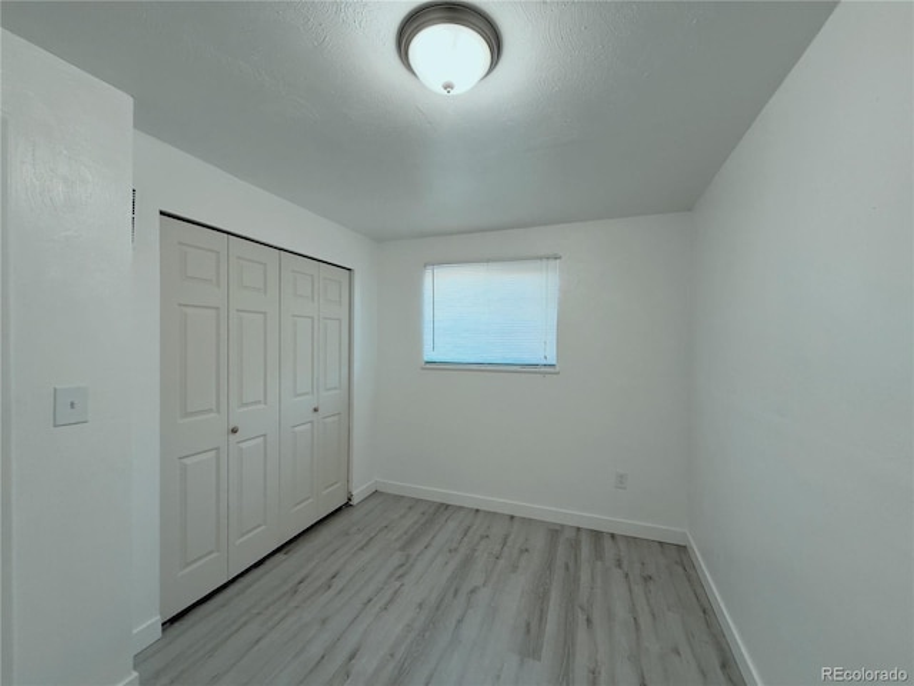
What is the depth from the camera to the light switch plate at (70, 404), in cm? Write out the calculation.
Opposite edges: (70, 386), (70, 425)
Real size across the line of sight ≈ 13.4 cm
Size in pixels = 425 - 386 = 39 px
Focal length ≈ 360 px
Distance from the camera = focal length × real size / size in pixels = 360 × 13.4 / 39 = 123.7 cm
